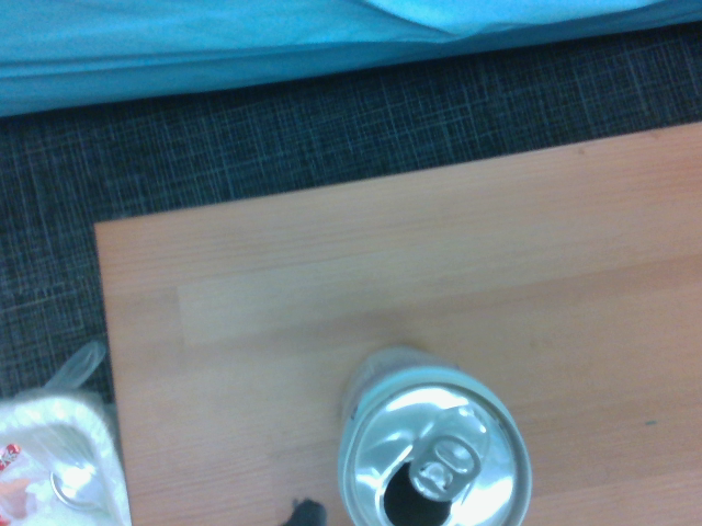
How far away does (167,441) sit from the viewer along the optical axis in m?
0.319

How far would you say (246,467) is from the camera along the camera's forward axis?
1.044ft

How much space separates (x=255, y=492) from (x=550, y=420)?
145mm

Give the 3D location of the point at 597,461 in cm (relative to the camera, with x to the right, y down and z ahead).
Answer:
(11.7, 9.8, 32.1)

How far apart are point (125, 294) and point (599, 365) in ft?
0.763

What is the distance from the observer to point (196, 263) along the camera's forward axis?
326 mm

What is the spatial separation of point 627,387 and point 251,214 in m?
0.202

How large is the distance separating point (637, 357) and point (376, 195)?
0.492ft

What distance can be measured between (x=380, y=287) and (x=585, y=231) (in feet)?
0.346

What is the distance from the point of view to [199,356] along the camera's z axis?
0.322m

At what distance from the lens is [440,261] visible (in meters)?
0.329

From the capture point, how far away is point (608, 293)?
33.1 cm

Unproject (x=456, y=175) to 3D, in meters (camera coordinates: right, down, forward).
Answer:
(0.052, -0.040, 0.332)

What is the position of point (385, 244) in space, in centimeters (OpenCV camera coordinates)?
(1.6, -0.6, 32.9)

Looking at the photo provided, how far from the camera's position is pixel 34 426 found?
406 millimetres

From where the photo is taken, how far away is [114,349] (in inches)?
12.61

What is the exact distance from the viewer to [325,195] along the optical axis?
32.9 cm

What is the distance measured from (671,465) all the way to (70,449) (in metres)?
0.339
